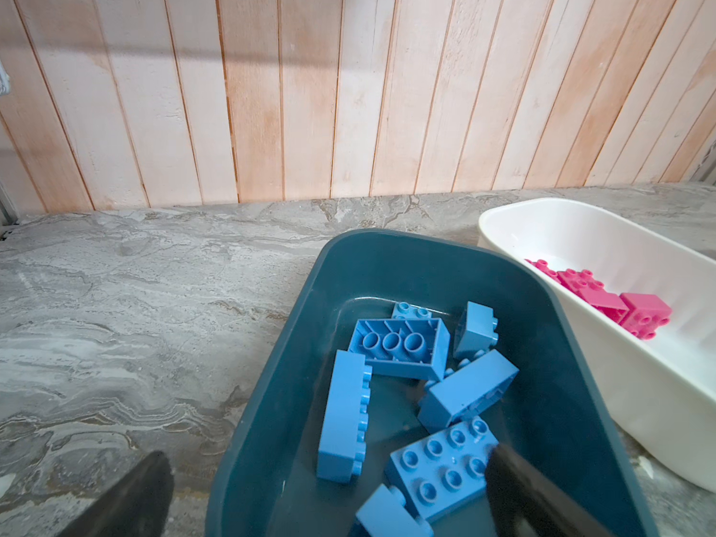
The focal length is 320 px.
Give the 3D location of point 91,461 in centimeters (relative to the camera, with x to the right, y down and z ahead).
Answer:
(-15.4, 10.4, 16.7)

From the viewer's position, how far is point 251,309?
0.896ft

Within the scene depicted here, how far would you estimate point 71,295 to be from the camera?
10.20 inches

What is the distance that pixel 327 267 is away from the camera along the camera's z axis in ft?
0.781

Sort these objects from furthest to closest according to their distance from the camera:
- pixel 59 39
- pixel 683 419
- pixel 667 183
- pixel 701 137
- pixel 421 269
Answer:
1. pixel 667 183
2. pixel 701 137
3. pixel 59 39
4. pixel 421 269
5. pixel 683 419

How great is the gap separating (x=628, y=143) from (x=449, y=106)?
0.377 m

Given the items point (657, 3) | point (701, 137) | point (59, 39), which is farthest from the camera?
point (701, 137)

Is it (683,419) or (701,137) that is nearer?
(683,419)

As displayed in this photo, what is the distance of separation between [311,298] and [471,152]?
439mm

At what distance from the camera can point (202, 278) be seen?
29.7cm

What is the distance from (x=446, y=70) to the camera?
46.4 cm

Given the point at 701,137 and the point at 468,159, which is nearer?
the point at 468,159

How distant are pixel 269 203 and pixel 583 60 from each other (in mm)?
502

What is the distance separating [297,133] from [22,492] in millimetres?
415

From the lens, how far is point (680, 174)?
72.1 cm

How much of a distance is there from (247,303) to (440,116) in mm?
388

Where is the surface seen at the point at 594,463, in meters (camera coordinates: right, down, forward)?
(0.107, 0.084, 0.156)

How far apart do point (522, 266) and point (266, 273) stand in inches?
8.73

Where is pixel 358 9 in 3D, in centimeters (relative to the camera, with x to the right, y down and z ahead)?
(-0.3, -28.5, 39.3)

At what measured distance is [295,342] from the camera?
0.606 ft

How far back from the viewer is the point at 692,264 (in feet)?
1.000

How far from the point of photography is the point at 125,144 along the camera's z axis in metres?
0.376

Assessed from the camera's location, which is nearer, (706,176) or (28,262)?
(28,262)
